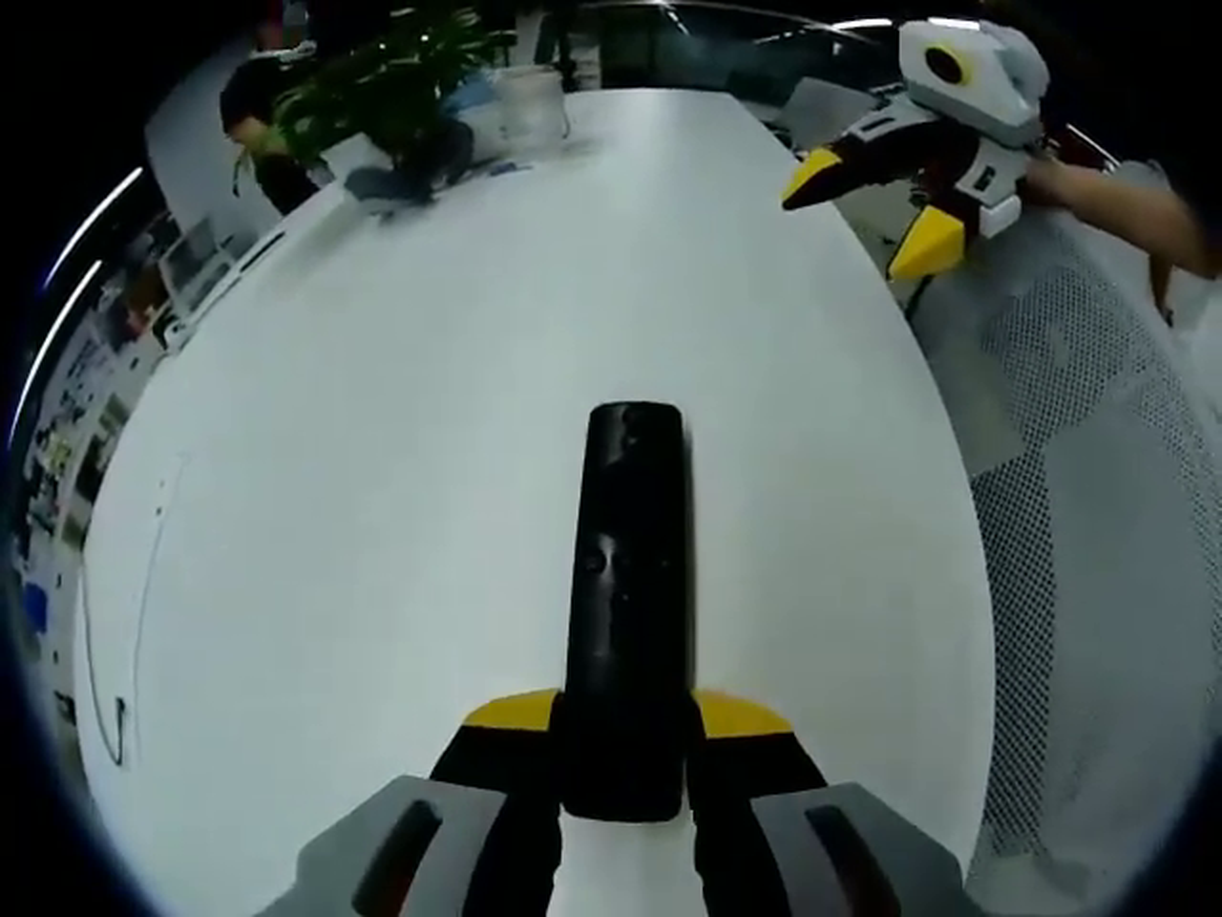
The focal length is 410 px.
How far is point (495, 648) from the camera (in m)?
0.132
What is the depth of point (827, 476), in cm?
15.8
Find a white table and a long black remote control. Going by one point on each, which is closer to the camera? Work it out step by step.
White table: at (380, 442), depth ≈ 17.5 cm
Long black remote control: at (629, 593), depth ≈ 11.5 cm
Comparison: 11.5 < 17.5
Closer: long black remote control
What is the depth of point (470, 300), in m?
0.221
